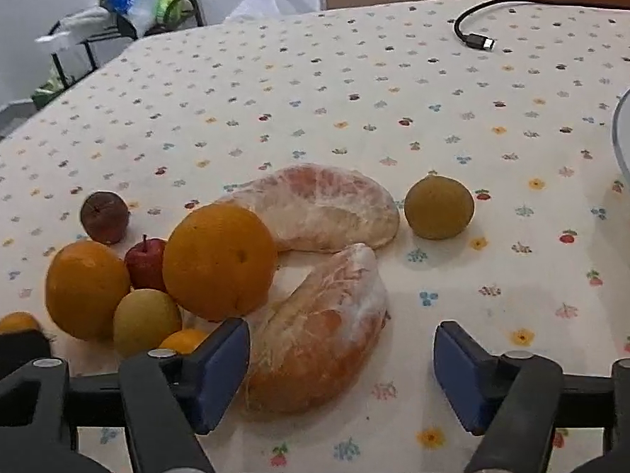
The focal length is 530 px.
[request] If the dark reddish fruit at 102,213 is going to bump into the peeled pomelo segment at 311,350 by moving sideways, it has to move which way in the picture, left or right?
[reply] Right.
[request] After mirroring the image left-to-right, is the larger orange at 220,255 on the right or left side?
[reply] Right.
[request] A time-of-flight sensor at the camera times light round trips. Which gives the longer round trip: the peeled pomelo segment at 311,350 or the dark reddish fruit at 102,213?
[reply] The dark reddish fruit.
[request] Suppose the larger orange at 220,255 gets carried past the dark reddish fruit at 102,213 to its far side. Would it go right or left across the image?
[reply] Left.
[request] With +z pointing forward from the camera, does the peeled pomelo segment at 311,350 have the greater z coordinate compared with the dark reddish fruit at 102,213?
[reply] No.
